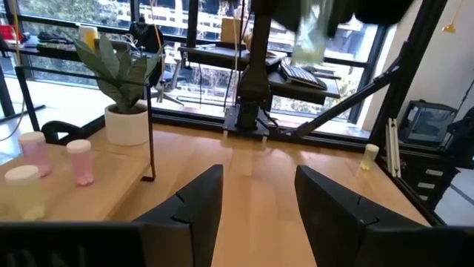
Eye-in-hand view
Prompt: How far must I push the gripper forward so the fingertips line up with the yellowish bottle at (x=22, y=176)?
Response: 0.118 meters

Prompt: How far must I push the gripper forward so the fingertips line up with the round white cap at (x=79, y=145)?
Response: 0.191 meters

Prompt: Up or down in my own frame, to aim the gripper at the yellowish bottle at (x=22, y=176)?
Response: Down

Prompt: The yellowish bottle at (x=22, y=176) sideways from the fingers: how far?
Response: Left 0.234 meters

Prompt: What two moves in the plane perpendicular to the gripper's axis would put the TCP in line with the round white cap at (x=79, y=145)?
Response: Left 0.220 meters; down 0.063 meters

